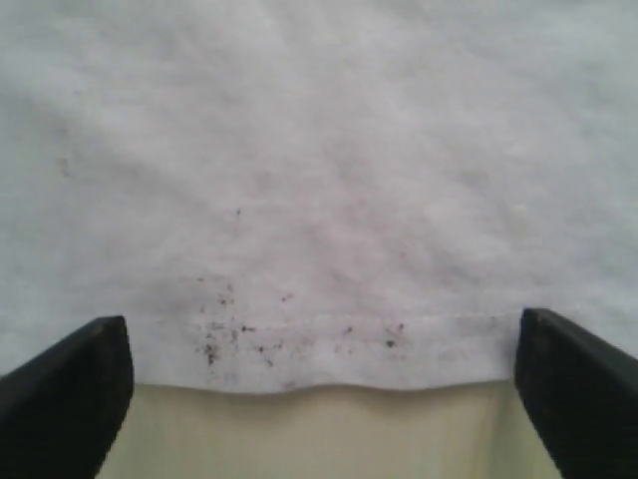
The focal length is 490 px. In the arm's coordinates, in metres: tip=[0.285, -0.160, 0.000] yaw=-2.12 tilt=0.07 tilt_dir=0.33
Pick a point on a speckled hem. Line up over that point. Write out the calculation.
Speckled hem: at (299, 349)
Spot straight below the gripper: (326, 318)
Gap right in the image ≈ -0.007 m
Gap up in the image ≈ -0.008 m
Image right, in the arm's axes = (cos(yaw), sin(yaw)) = (cos(-2.12), sin(-2.12)) = (-0.522, -0.853)
Image up, in the arm's axes = (-sin(yaw), cos(yaw)) = (0.853, -0.522)
Move = gap right × image right + gap up × image up = -0.007 × (-0.522, -0.853) + (-0.008) × (0.853, -0.522) = (-0.003, 0.010) m
New position = tip + move = (0.285, -0.160) + (-0.003, 0.010) = (0.282, -0.150) m
Length of the move = √((-0.003)² + 0.010²) = 0.010 m
Lined up to begin with (within 0.02 m)? 0.010 < 0.02, so yes
